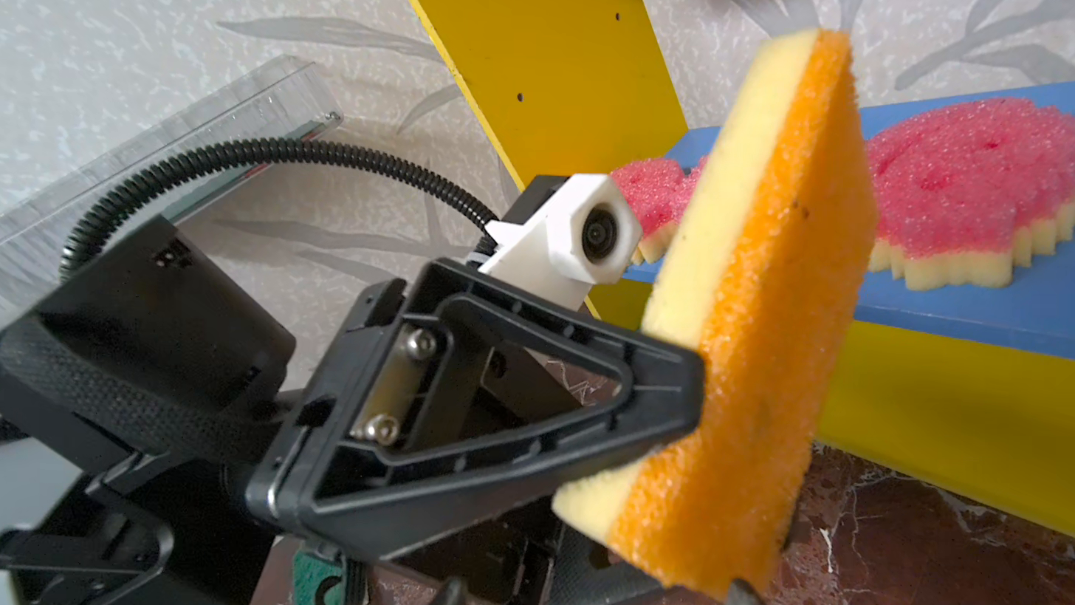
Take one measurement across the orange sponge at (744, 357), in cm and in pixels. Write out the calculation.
Physical size ≈ 10.9 cm
Edge pixels: (648, 571), (857, 111)
Apparent size = √((857 - 648)² + (571 - 111)²) = 505 px
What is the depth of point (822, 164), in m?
0.110
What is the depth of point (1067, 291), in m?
0.213
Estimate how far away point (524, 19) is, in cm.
38.9
